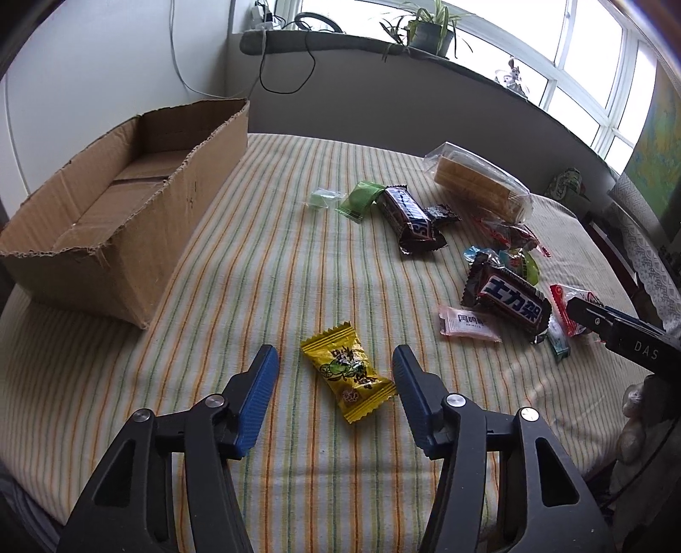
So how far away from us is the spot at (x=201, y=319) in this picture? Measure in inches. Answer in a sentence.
The depth of the spot at (x=201, y=319) is 5.1 in.
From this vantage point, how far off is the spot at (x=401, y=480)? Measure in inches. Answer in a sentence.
Relative to the camera, the spot at (x=401, y=480) sits at a depth of 3.5 in.
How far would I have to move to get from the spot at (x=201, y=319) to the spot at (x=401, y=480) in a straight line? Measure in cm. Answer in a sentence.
Going straight from the spot at (x=201, y=319) to the spot at (x=401, y=480) covers 12.9 cm.
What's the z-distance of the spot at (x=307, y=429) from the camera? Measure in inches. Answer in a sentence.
The distance between the lens and the spot at (x=307, y=429) is 4.0 in.
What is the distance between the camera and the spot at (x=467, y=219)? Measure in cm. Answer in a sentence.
The spot at (x=467, y=219) has a depth from the camera of 24.3 cm.
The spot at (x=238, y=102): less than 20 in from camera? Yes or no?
yes
